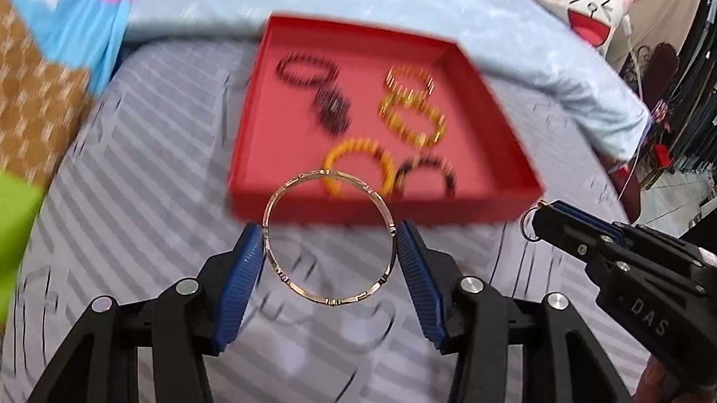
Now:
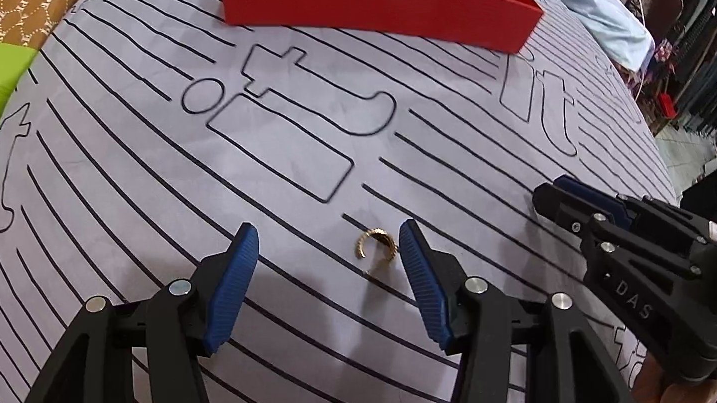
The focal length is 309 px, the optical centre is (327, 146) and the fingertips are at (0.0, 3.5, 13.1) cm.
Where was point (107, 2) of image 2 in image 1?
[112, 151]
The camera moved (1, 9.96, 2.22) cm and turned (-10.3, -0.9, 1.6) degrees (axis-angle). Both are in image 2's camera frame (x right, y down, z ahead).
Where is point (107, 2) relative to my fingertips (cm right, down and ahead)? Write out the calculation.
Match in image 1: (112, 151)
Lens distortion: too large to triangulate
Depth ~ 20.3 cm
Right of the camera ~ -19.7 cm
Down from the camera ~ -12.9 cm
Offset = (right, down, depth) - fingertips = (-19.7, -12.9, 20.3) - (0.0, 3.5, 13.1) = (-19.7, -16.4, 7.2) cm
Between the fingers? no
